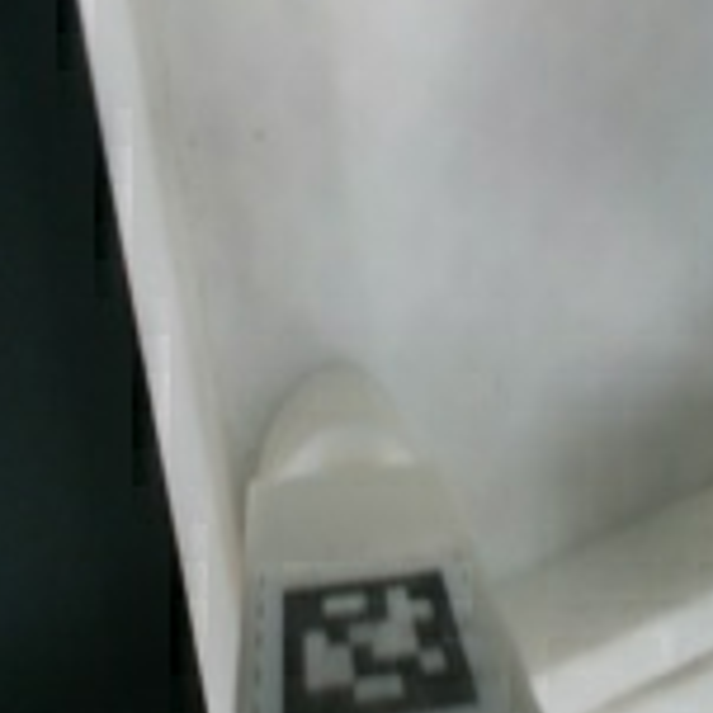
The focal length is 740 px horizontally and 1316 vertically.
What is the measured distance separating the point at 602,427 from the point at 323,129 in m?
0.068

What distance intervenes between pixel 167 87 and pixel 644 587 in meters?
0.105

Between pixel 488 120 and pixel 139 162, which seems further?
pixel 488 120

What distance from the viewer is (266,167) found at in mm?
142

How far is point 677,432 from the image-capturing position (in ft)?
0.517

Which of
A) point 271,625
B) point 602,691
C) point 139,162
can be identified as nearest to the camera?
point 271,625

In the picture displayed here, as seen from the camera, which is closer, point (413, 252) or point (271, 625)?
point (271, 625)

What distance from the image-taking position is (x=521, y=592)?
0.502 ft

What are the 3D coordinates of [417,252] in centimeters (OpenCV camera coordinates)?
(1.2, -1.2, 14.7)

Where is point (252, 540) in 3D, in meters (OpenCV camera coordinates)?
(-0.014, 0.014, 0.101)

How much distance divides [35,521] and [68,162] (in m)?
0.039

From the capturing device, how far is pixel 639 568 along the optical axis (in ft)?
0.482

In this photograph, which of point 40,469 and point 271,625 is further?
point 40,469

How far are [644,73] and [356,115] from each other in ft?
0.190

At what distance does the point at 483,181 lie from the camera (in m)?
0.147

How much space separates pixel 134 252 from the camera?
115 mm

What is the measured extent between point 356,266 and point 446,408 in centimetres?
2.5

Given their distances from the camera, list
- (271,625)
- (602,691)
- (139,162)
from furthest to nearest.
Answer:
(602,691) > (139,162) > (271,625)

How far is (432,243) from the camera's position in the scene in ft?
0.483

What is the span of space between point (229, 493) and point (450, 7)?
6.7cm

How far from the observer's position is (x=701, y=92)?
149 millimetres

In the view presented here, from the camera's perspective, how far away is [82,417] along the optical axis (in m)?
0.145

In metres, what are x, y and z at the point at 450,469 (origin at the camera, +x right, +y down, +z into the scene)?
(0.020, 0.013, 0.153)
